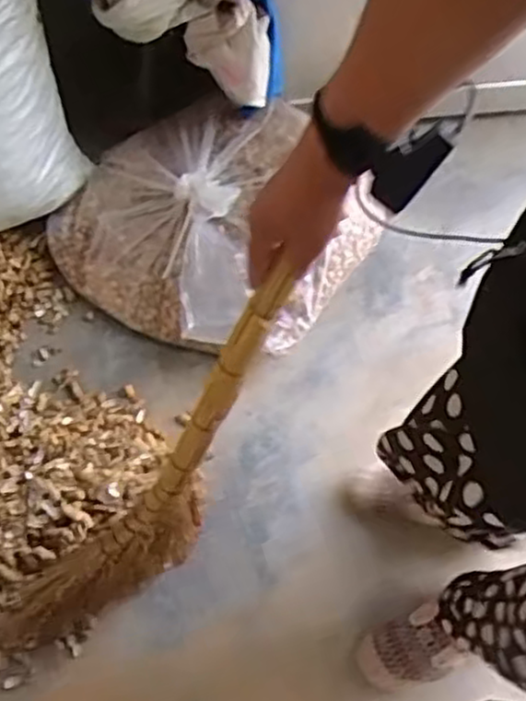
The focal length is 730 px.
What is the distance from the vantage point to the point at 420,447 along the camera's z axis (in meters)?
0.727

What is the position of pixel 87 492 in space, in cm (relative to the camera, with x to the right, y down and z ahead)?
(-28.0, 22.5, 114.7)

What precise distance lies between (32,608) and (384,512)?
1.820 feet

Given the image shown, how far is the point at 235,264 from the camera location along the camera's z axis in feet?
4.143

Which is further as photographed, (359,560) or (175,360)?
(175,360)

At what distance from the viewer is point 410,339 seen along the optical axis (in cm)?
138.0

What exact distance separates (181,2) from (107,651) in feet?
3.513

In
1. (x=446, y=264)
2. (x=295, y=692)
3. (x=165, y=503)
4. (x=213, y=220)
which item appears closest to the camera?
(x=165, y=503)

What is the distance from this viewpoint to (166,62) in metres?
1.440

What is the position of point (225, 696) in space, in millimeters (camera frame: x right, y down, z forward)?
(-60, 518, 1116)

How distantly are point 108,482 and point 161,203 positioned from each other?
51.4cm

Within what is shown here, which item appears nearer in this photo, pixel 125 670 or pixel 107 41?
pixel 125 670

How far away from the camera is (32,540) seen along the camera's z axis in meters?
1.133

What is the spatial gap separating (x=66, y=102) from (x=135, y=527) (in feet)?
2.738

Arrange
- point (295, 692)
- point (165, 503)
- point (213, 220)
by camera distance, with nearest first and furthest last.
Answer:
1. point (165, 503)
2. point (295, 692)
3. point (213, 220)

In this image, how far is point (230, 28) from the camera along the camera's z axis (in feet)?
3.949

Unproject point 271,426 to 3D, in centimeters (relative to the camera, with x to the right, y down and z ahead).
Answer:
(1.1, 13.7, 133.0)

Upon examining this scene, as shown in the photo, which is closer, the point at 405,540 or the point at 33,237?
the point at 405,540

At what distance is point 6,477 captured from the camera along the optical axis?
1.195 metres

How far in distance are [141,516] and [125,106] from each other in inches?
35.26

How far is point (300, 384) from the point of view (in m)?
1.356

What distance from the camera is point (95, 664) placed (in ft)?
3.727

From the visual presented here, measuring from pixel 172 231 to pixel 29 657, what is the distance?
760mm
